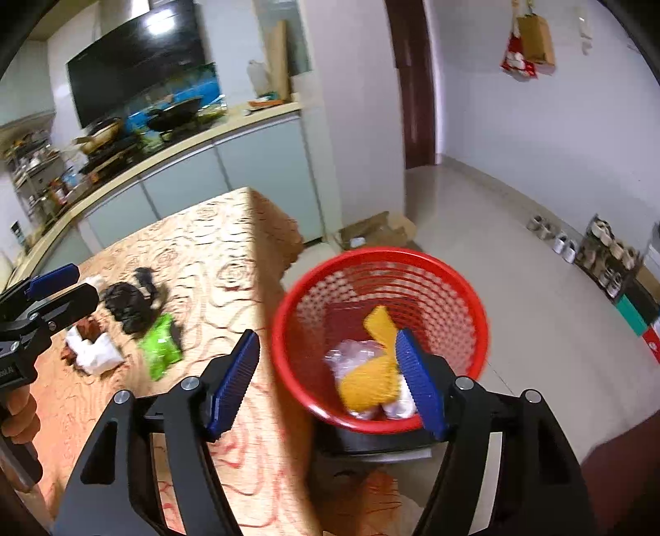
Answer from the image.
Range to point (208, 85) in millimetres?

About 1071 mm from the camera.

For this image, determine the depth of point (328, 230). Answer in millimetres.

Roughly 1294 mm from the viewpoint.

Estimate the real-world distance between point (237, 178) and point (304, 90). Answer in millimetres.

They're about 471 mm apart.

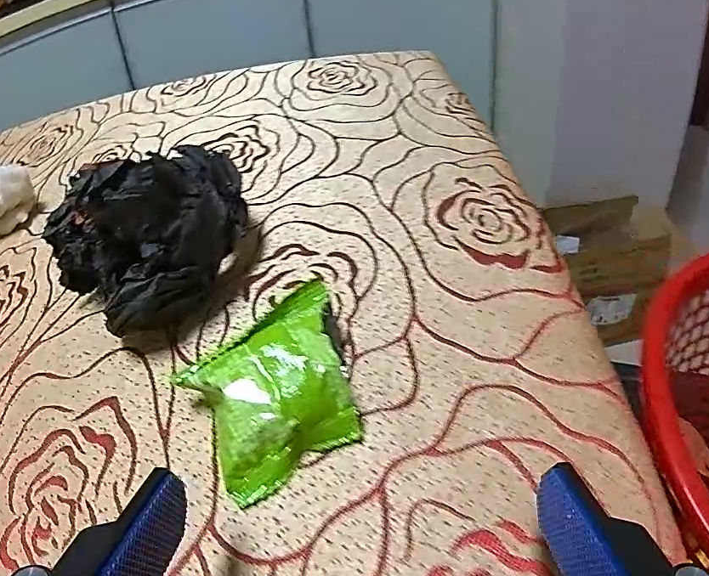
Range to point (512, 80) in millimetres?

About 987 mm from the camera.

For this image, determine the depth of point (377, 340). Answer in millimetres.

Roughly 189 mm from the viewpoint.

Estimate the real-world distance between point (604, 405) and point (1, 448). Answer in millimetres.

They're about 224 mm apart.

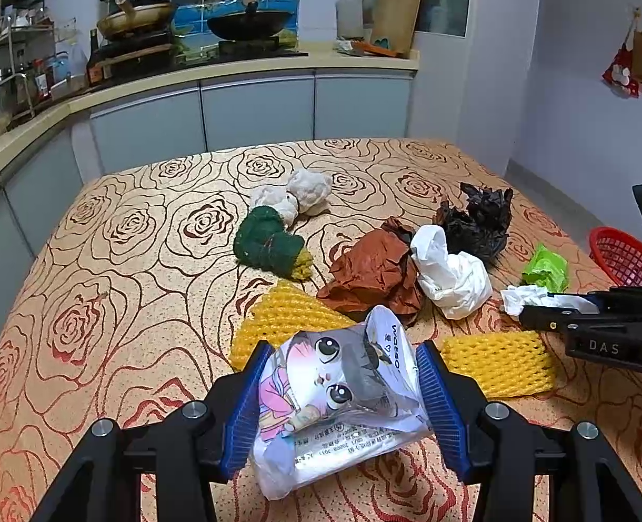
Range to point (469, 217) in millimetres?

About 266 mm from the camera.

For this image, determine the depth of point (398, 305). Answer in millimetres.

Roughly 214 mm from the viewpoint.

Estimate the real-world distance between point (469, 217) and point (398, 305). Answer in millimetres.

They're about 118 mm apart.

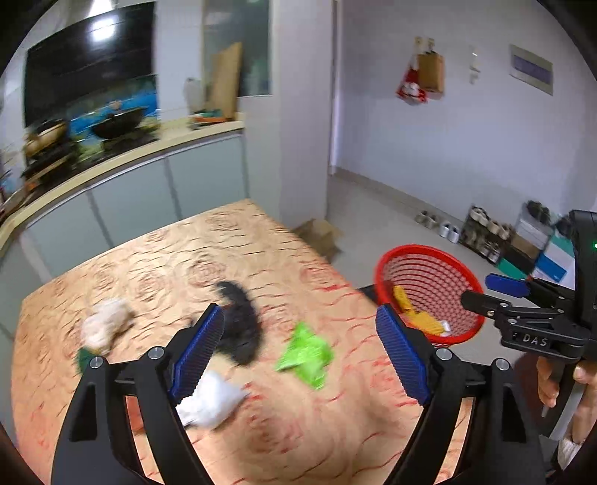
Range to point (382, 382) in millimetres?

About 201 mm from the camera.

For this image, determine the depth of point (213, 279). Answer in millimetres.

Roughly 316 mm from the viewpoint.

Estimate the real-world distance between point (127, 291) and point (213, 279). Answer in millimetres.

They're about 152 mm apart.

